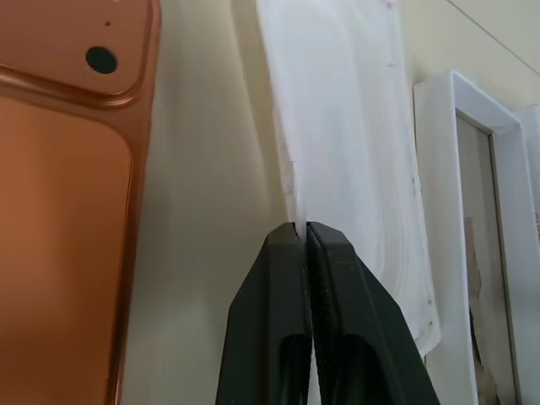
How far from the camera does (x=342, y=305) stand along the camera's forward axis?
62 millimetres

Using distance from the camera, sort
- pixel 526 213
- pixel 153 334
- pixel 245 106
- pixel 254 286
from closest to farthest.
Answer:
pixel 254 286, pixel 153 334, pixel 245 106, pixel 526 213

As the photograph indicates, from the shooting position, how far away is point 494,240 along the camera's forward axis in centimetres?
24.3

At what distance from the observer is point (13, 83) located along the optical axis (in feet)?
0.244

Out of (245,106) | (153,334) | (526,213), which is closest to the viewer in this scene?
(153,334)

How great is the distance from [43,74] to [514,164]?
0.296 metres

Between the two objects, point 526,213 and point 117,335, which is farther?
point 526,213

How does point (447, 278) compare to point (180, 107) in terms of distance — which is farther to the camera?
point (447, 278)

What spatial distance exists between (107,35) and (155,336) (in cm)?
8.3

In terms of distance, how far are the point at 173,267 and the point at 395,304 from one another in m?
0.064

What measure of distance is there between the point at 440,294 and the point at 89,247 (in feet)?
0.516

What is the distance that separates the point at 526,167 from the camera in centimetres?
24.7

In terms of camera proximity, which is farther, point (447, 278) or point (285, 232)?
point (447, 278)

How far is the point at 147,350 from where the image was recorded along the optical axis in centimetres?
9.1

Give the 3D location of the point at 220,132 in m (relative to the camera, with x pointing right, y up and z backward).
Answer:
(-0.018, 0.026, -0.121)

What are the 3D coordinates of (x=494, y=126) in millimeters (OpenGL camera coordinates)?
(174, 60, -255)

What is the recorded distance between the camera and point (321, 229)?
0.088m

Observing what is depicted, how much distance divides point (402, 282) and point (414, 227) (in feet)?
0.090

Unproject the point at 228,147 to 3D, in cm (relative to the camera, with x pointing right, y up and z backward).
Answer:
(-1.5, 2.1, -12.1)

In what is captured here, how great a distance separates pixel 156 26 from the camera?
0.097m

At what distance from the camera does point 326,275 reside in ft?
0.224

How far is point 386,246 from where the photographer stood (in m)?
0.150
